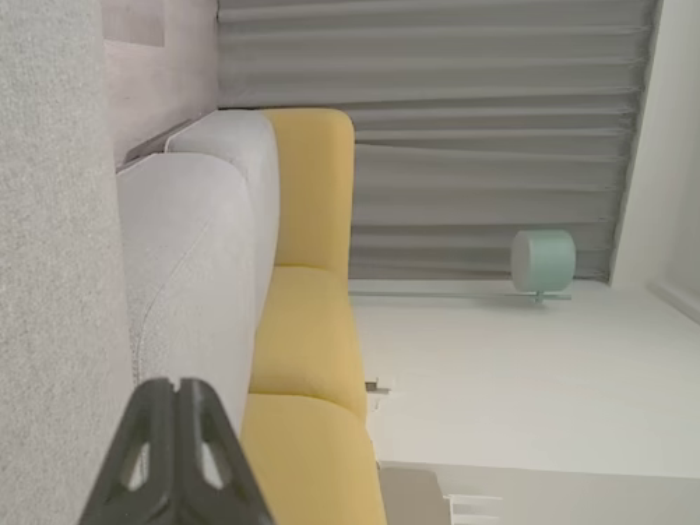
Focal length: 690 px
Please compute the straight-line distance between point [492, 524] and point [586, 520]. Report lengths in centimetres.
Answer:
About 26.7 centimetres
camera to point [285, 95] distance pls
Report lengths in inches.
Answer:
About 142.5 inches
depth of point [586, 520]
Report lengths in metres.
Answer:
About 2.168 metres
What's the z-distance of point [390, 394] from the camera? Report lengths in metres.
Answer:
About 2.564 metres
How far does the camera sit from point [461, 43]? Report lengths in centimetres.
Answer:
About 364.6 centimetres
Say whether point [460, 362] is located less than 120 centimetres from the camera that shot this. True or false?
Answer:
False
